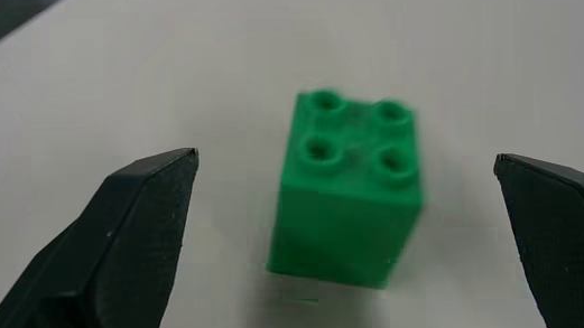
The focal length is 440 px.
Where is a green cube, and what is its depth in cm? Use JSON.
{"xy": [349, 198], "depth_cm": 10.1}
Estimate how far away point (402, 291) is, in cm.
12.0
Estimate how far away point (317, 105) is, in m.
0.120
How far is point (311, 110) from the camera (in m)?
0.116
